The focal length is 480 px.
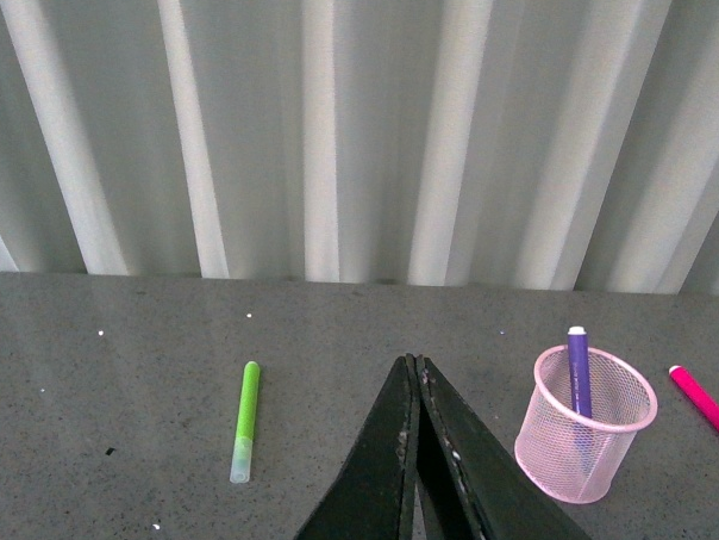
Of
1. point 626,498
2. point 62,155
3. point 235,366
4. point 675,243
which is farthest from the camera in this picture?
point 675,243

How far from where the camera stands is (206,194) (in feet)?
1.901

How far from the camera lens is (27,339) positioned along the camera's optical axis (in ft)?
1.741

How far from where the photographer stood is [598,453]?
13.63 inches

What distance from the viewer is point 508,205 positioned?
0.650 metres

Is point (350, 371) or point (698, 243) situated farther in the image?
point (698, 243)

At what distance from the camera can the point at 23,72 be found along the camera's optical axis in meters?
0.514

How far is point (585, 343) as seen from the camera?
0.382 metres

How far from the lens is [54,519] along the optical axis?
351mm

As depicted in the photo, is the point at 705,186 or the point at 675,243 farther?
the point at 675,243

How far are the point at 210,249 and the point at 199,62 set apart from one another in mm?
234

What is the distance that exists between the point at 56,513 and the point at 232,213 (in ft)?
1.193

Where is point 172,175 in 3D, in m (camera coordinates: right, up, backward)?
(-0.244, 0.122, -0.619)

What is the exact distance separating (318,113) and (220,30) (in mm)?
131

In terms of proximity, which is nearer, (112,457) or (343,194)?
(112,457)

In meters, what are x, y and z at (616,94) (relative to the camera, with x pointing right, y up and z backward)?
(0.286, 0.195, -0.525)

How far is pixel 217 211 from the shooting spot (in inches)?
23.14

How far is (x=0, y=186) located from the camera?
23.27 inches

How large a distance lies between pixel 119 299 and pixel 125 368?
0.462 ft

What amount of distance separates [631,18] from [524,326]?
35.2cm

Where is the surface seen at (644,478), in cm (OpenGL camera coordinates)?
(24.6, -18.0, -40.3)

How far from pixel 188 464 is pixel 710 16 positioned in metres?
0.688

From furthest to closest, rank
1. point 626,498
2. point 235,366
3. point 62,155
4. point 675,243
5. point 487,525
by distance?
point 675,243 > point 62,155 > point 235,366 > point 626,498 > point 487,525
